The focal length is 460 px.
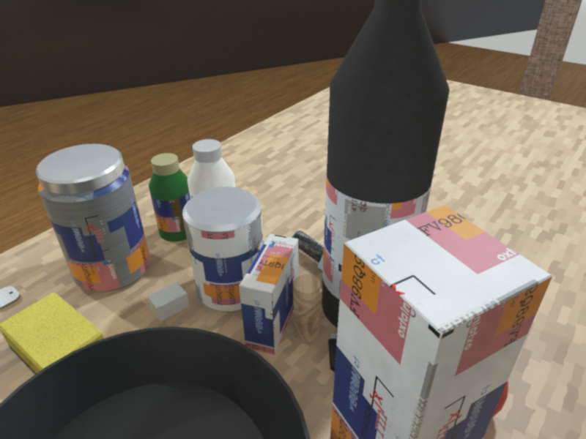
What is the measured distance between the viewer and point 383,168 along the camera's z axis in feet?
1.106

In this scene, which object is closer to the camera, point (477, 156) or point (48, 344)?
point (48, 344)

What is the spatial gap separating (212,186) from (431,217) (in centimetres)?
29.0

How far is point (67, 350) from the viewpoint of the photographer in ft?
1.299

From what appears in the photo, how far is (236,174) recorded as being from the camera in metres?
0.703

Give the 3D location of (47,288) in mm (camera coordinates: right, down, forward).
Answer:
(-268, 76, 504)

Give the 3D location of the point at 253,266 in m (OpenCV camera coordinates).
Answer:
(-0.035, 0.042, 0.408)

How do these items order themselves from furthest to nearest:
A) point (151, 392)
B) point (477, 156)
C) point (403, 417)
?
point (477, 156) > point (151, 392) > point (403, 417)

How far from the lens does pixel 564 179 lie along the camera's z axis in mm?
682

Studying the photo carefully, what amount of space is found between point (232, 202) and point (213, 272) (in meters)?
0.069

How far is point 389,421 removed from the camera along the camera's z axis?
0.835 ft

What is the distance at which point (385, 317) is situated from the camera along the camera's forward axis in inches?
8.85

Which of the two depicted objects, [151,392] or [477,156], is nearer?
[151,392]

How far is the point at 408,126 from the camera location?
31.8 cm

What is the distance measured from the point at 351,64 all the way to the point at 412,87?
0.046 m

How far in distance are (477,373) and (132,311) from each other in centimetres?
35.4

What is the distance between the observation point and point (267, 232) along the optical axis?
1.913ft

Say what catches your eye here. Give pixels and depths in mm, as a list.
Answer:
- jar [94, 216]: 439 mm
- bottle [168, 196]: 531 mm
- cylinder [306, 307]: 414 mm
- block [168, 301]: 458 mm
